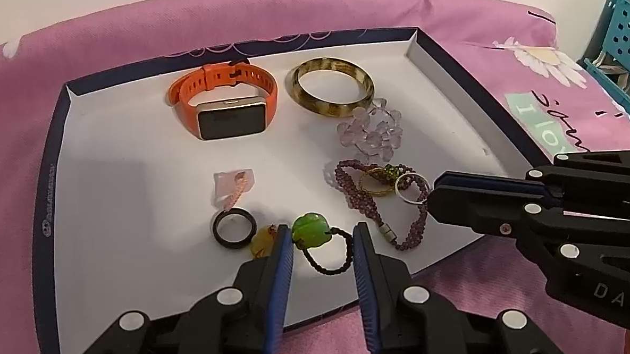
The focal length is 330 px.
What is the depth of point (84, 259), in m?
0.13
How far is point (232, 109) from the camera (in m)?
0.18
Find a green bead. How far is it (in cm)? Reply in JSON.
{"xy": [310, 231], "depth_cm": 12.3}
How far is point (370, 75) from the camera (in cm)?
26.2
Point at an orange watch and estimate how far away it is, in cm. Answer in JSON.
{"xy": [227, 118], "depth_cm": 18.7}
